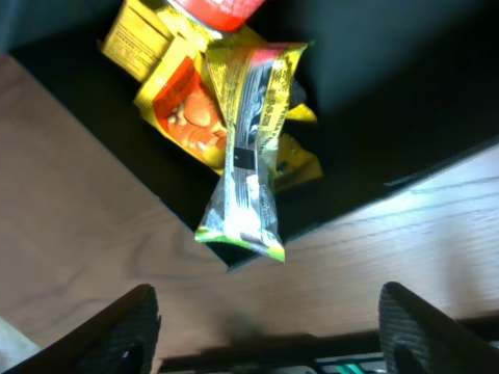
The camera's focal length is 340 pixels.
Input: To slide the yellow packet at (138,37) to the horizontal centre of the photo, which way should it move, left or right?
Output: Right.
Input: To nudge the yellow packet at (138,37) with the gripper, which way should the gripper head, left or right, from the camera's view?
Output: Left.
